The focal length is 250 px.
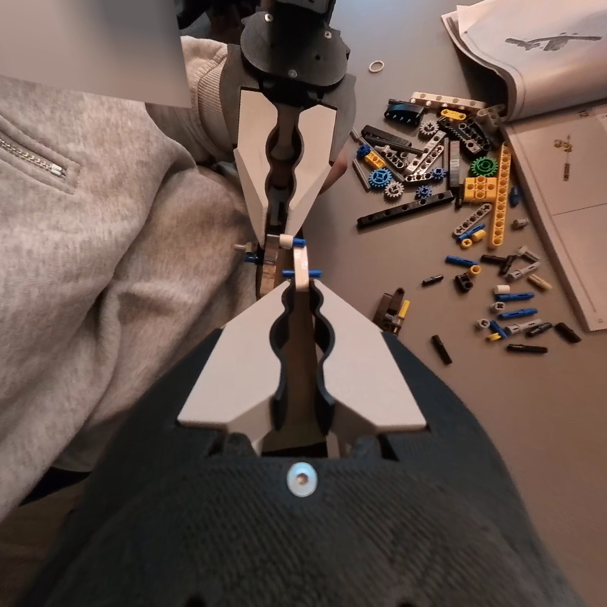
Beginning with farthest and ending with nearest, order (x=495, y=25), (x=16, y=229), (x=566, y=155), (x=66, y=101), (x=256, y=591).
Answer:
(x=495, y=25) > (x=566, y=155) > (x=66, y=101) > (x=16, y=229) > (x=256, y=591)

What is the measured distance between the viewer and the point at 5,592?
0.913 metres

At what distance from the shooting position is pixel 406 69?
285mm

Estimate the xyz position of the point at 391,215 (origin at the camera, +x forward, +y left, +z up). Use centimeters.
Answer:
(23.9, -8.3, 8.2)

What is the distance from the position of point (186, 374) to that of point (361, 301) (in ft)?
0.591

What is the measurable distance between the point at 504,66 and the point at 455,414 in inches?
12.36

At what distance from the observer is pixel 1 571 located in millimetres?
938

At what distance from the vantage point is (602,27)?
22.2 centimetres

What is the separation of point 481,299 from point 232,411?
0.221 meters

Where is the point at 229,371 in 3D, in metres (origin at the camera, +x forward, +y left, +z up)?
(0.077, 0.022, -0.021)

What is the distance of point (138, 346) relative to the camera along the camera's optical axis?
0.643 feet

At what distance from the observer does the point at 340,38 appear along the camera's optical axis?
17.7cm

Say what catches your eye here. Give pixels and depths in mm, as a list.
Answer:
- white liftarm (301, 267): 154 mm

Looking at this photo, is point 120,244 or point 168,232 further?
point 168,232

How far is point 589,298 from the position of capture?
0.620ft

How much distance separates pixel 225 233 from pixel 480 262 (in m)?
0.224

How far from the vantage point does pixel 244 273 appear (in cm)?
25.5

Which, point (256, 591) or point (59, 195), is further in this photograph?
point (59, 195)
